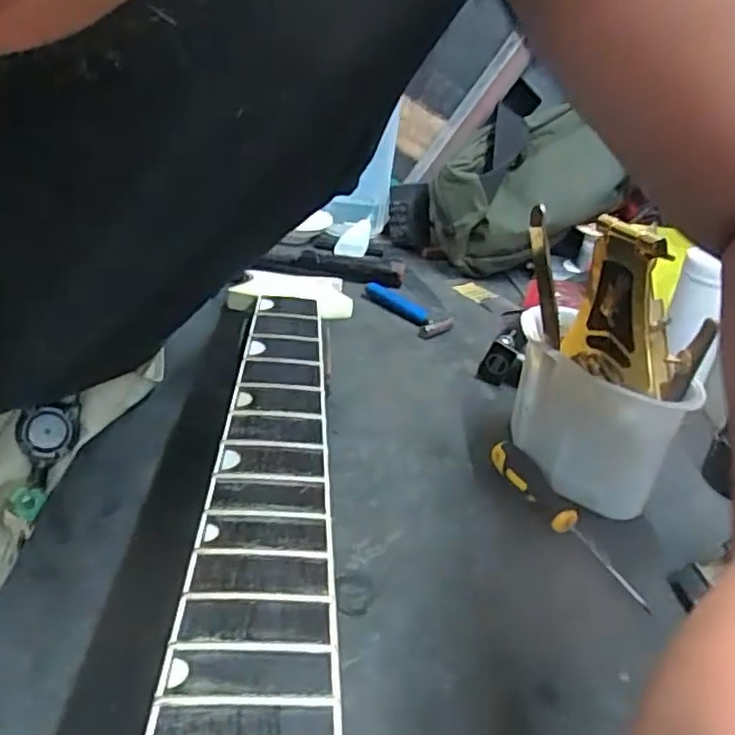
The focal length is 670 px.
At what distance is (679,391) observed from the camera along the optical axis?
446 millimetres

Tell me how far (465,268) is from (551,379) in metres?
0.372

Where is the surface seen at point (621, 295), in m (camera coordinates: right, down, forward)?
(0.161, -0.046, 0.424)

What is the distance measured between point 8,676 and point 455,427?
1.102ft

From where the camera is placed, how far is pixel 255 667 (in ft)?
0.673

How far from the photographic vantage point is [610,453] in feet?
1.470

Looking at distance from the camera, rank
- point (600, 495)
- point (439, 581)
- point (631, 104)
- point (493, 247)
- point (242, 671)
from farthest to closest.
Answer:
point (493, 247), point (600, 495), point (439, 581), point (631, 104), point (242, 671)

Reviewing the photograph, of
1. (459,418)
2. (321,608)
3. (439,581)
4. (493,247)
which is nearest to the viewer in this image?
(321,608)

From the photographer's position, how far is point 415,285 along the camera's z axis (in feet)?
2.536

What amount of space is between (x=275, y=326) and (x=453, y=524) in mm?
172

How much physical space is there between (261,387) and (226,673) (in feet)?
0.579

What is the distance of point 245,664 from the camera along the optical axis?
8.11 inches

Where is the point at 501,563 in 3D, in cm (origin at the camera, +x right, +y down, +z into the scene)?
(8.3, 12.1, 41.5)

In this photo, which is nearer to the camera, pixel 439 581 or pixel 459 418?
pixel 439 581

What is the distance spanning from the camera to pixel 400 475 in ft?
1.561

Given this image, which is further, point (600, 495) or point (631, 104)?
point (600, 495)

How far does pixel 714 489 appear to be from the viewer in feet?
1.612

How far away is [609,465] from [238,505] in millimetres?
278

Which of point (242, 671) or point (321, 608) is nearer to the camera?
point (242, 671)

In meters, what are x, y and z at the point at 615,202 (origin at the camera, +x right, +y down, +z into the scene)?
(0.285, -0.190, 0.769)

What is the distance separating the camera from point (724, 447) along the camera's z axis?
0.490m

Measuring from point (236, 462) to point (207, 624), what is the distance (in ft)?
0.294

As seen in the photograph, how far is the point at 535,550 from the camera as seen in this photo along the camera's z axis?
0.426m
